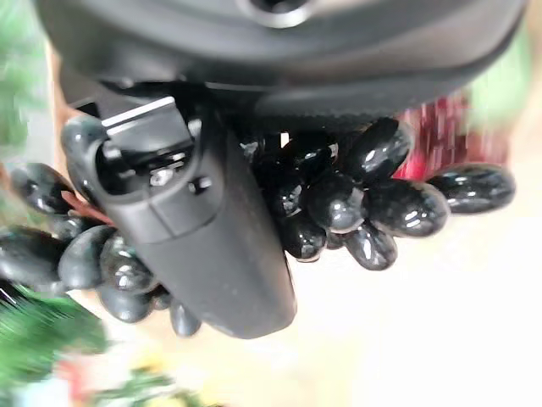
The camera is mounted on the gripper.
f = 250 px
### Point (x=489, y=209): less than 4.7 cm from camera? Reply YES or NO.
NO

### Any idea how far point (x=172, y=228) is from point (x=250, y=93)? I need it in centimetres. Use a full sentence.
Going straight from point (x=172, y=228) to point (x=250, y=93) covers 3.4 cm.

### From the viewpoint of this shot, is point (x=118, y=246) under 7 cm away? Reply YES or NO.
NO

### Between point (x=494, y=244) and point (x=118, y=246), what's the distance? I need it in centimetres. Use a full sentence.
distance from point (x=494, y=244) to point (x=118, y=246) is roughly 22.4 cm

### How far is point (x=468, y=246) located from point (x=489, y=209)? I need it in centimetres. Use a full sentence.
distance from point (x=468, y=246) to point (x=489, y=209) is roughly 11.4 cm

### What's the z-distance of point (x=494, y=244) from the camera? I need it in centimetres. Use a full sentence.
The photo places point (x=494, y=244) at a depth of 17.6 cm.

